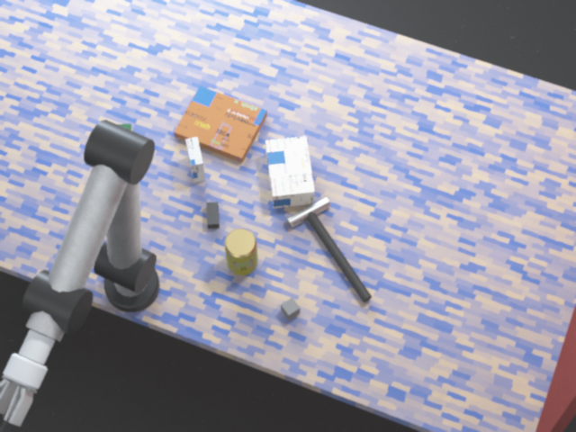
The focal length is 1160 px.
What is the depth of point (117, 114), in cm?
295.0
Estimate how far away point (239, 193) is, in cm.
284.7
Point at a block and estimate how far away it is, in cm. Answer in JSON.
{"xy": [212, 215], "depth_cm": 279.4}
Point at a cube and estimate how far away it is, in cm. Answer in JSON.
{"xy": [290, 309], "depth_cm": 267.4}
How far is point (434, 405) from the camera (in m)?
2.604
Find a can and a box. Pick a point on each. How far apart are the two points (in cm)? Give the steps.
Can: at (241, 251), depth ~ 265.5 cm
Box: at (290, 172), depth ~ 279.9 cm
Offset across the image ~ 21.7 cm
Depth offset = 279.9 - 265.5 = 14.4 cm
Straight-line distance = sqrt(offset across the image**2 + depth offset**2) = sqrt(21.7**2 + 14.4**2) = 26.0 cm
